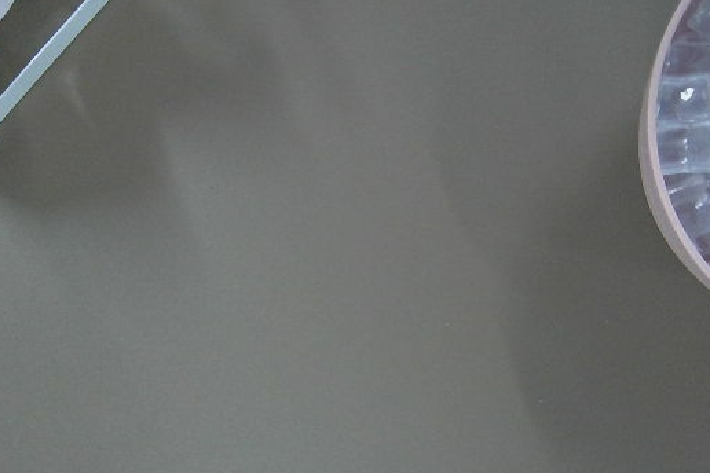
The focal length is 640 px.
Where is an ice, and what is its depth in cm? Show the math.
Pixel: (687, 143)
Edges: (686, 122), (689, 172)
Size in pixels = √((689 − 686)² + (172 − 122)²) = 50 px
Actual size ≈ 2.1 cm
Depth = focal length × actual size ÷ size in pixels = 640 × 2.1 ÷ 50 = 26.9 cm
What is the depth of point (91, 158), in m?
0.39
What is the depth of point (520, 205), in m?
0.37
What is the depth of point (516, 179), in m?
0.37
